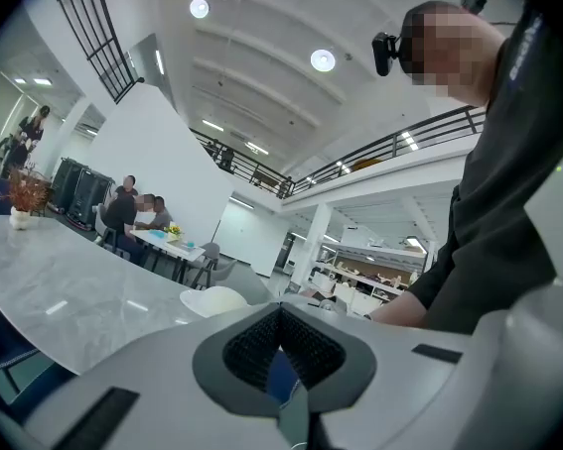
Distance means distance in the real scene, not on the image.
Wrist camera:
distance from pixel (214, 122) to pixel (286, 111) is roughly 10.6 feet
Relative to the camera, pixel (214, 122) is deeper than pixel (217, 172) by 8.3 feet.
Weighing pixel (355, 178) against pixel (360, 136) for camera distance, the nearer is pixel (355, 178).
Judging by eye, pixel (363, 157) is 9.2 feet from the camera.
Relative to the camera, pixel (286, 111) sits at a depth of 15.5 feet.
In this image, the depth of pixel (183, 143) is roughly 8.7 feet.
